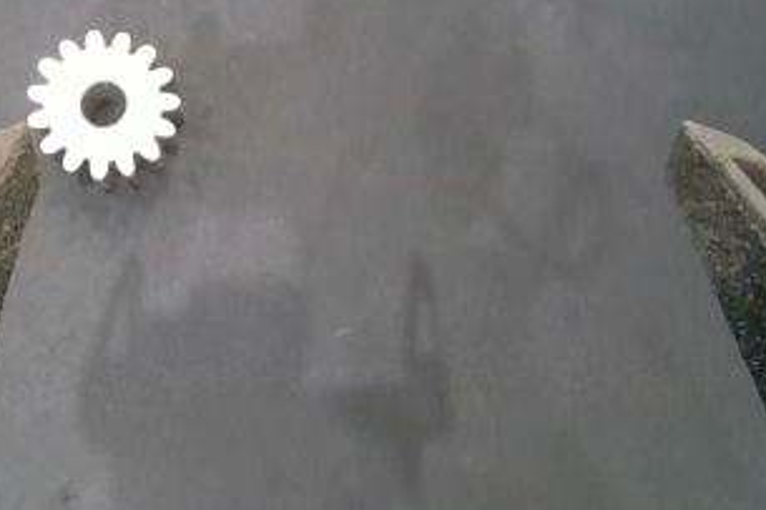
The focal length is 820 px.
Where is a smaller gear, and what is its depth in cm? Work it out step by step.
Location: (106, 119)
Endpoints: (55, 58), (160, 162)
Size in the image = √((160 - 55)² + (162 - 58)²) = 148 px
Actual size ≈ 5.0 cm
Depth = focal length · actual size / size in the image = 820 · 5.0 / 148 = 27.7 cm
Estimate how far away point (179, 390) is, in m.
0.292
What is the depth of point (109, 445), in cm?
28.8
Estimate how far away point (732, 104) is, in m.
0.319
